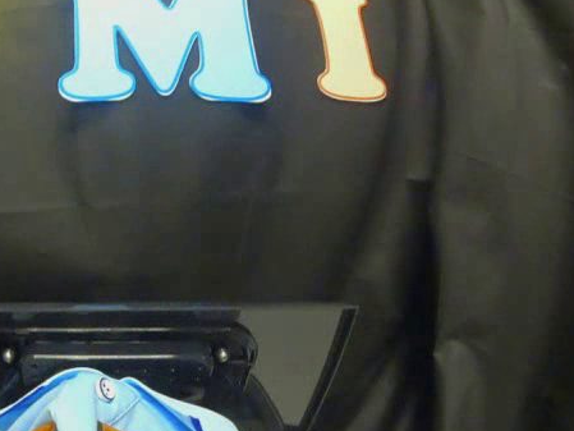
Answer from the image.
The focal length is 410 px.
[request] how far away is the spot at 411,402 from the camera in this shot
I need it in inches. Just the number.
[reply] 36.0
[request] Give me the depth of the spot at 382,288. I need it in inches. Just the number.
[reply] 39.6
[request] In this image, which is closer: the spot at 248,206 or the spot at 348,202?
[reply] spot at 248,206
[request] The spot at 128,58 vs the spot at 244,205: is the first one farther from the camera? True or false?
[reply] False
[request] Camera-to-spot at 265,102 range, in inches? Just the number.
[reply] 27.6
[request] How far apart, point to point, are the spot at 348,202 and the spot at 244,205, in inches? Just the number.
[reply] 9.7
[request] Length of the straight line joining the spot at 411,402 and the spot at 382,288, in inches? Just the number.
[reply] 13.3
